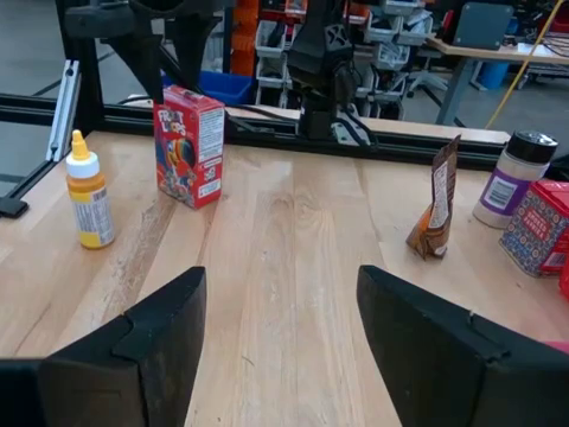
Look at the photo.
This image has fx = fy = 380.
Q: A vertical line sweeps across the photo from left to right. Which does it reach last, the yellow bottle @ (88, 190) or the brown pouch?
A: The brown pouch.
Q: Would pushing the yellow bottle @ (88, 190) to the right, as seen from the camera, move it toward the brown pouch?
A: Yes.
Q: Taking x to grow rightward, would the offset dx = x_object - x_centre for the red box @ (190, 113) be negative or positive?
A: Negative.
